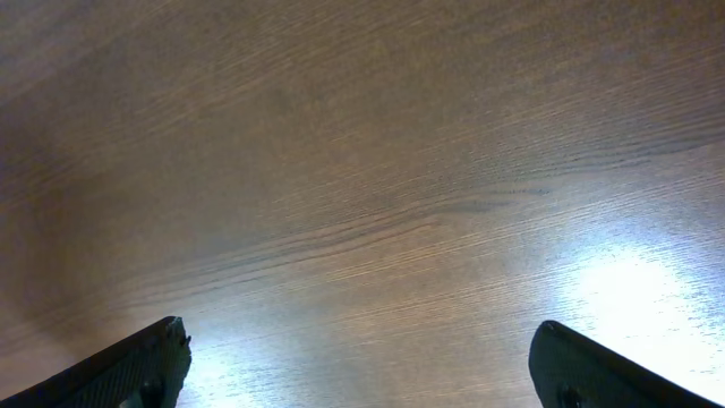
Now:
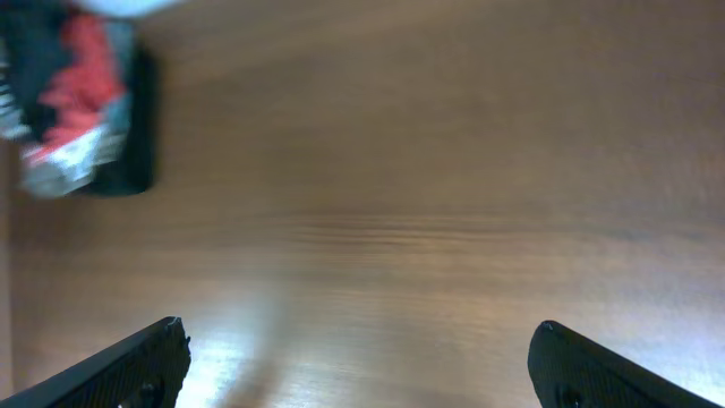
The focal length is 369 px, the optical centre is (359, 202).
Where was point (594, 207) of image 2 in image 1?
[440, 186]
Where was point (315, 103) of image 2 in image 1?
[97, 140]
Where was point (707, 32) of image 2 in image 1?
out of view
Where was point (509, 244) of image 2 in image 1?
[367, 248]
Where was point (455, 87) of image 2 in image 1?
[249, 80]
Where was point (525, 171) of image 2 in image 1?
[358, 164]
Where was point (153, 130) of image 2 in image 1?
out of view
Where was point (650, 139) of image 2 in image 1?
[477, 93]
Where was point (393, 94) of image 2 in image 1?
[182, 107]
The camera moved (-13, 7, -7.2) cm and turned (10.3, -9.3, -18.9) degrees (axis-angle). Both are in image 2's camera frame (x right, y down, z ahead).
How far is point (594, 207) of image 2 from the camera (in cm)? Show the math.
Match in image 1: (440, 186)
Lens distortion: small
With the camera's turn undone = (440, 186) rotated by (-10.3, 9.3, 18.9) degrees = (496, 292)
Parallax in x = 496 − 594 = -98 px
Pixels from centre = 496 − 359 = 137 px
Depth = (focal length × move right − pixels from centre × move ahead) ÷ parallax = (369 × (-13) − 137 × (-7.2)) ÷ (-98) = (-4797 − (-986.4)) ÷ (-98) = -3810.6 ÷ (-98) = 38.9 cm
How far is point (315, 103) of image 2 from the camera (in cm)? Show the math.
Match in image 1: (97, 140)
Lens distortion: small
With the camera's turn undone = (97, 140) rotated by (-10.3, 9.3, 18.9) degrees = (203, 146)
Parallax in x = 203 − 315 = -112 px
Pixels from centre = 203 − 359 = -156 px
Depth = (focal length × move right − pixels from centre × move ahead) ÷ parallax = (369 × (-13) − (-156) × (-7.2)) ÷ (-112) = (-4797 − 1123.2) ÷ (-112) = -5920.2 ÷ (-112) = 52.9 cm
